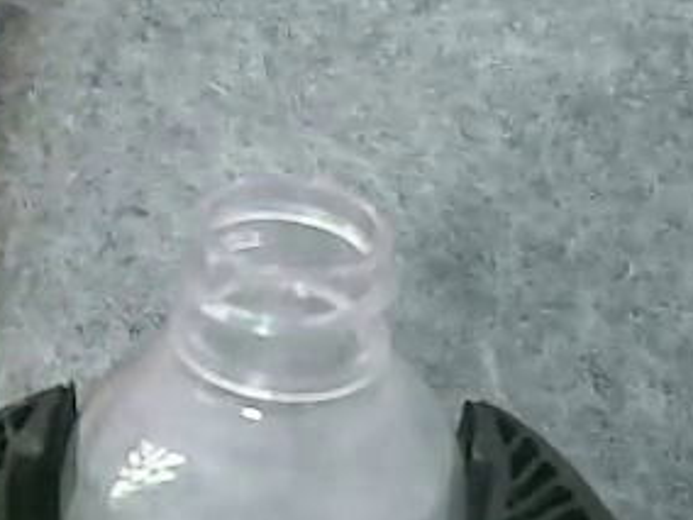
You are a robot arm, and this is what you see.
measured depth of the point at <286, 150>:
0.248 meters
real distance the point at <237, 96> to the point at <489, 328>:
0.076 meters
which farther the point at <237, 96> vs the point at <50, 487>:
the point at <237, 96>
